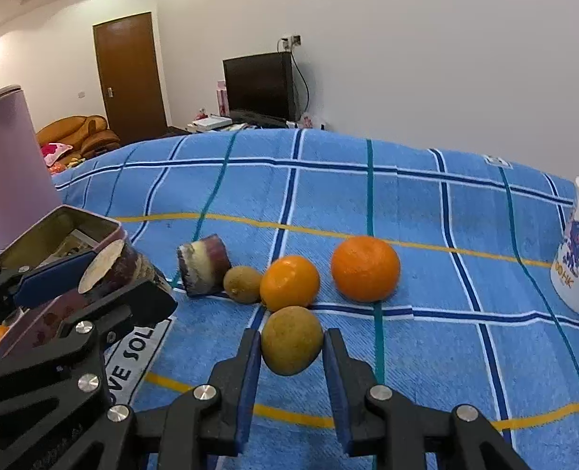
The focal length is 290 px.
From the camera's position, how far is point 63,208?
25.3cm

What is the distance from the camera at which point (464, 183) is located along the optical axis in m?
0.248

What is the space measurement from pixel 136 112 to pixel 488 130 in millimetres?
4232

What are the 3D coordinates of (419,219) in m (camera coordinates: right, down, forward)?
(0.121, -0.016, 0.252)

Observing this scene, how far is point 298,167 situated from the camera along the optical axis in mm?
291

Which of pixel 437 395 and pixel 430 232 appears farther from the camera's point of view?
pixel 430 232

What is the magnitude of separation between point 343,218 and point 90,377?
233mm

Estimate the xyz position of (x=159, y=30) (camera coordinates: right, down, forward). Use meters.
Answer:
(-1.799, -2.955, 3.053)

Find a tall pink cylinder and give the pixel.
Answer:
(5, 174)

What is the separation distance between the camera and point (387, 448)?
0.051m

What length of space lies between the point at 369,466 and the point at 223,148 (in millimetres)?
323

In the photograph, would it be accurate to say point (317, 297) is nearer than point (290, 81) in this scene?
Yes

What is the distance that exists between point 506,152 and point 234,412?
4.027 feet

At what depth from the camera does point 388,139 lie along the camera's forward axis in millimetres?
1316

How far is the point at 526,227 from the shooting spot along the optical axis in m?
0.223

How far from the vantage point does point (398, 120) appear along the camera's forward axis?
1.226m

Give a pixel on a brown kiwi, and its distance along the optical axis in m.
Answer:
[292,339], 0.106 m

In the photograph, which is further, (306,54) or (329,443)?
(306,54)

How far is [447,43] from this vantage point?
85.9 centimetres
